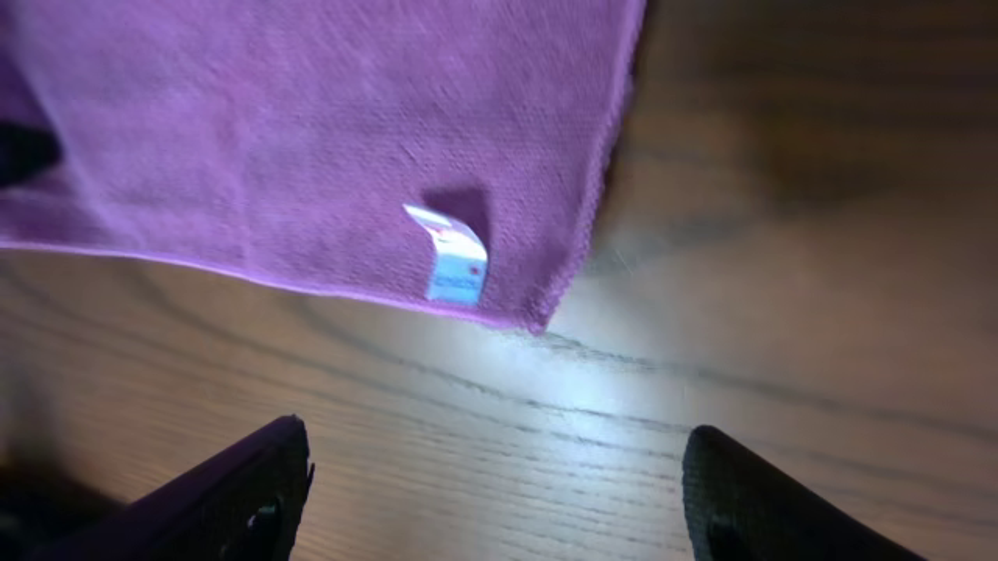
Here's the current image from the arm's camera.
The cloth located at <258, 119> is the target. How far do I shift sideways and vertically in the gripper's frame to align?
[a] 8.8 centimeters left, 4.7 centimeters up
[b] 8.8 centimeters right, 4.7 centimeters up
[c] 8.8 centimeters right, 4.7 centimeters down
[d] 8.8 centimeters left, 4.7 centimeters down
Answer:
a
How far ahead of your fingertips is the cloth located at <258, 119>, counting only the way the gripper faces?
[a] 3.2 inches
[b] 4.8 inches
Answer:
b
